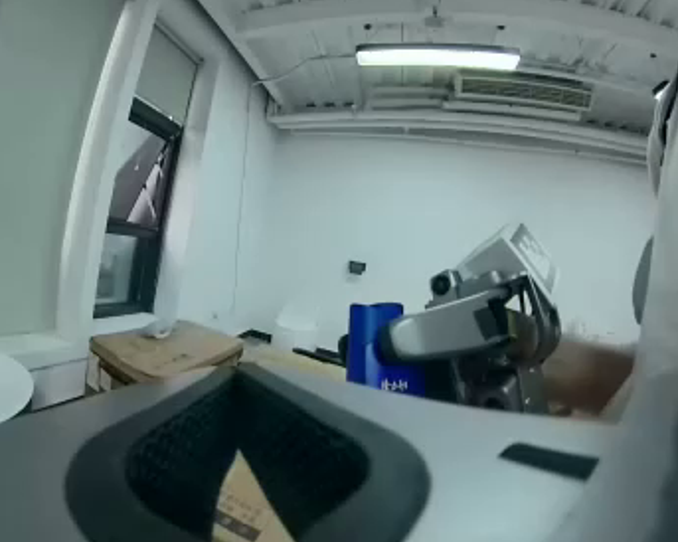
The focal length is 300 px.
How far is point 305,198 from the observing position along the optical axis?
3.36m

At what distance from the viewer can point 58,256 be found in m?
1.08

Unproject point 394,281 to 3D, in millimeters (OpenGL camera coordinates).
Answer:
(583, -118, -3312)

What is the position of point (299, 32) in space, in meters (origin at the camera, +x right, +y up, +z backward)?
(-0.197, 1.966, -2.029)

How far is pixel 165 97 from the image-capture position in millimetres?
1631

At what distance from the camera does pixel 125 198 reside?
1704mm

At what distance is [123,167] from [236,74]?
134.3 centimetres

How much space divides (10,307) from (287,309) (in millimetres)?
2465

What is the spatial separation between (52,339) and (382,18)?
278.6cm

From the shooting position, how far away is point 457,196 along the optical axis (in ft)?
10.67

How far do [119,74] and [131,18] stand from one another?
1.362 ft

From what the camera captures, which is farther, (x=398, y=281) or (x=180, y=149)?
(x=398, y=281)

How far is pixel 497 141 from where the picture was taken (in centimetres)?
313.0

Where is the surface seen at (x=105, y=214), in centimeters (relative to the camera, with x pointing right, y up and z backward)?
(-114.9, 25.6, -116.6)

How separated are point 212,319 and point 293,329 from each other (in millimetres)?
732

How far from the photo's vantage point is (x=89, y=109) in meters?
1.05

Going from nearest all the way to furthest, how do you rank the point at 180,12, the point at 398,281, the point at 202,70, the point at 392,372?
the point at 392,372, the point at 180,12, the point at 202,70, the point at 398,281

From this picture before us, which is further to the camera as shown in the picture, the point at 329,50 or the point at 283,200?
the point at 283,200

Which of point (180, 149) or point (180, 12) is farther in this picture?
point (180, 149)

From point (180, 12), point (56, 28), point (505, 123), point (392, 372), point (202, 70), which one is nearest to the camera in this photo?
point (392, 372)

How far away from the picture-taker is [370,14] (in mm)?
1618

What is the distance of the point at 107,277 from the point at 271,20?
2301mm

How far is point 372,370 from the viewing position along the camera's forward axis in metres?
0.18
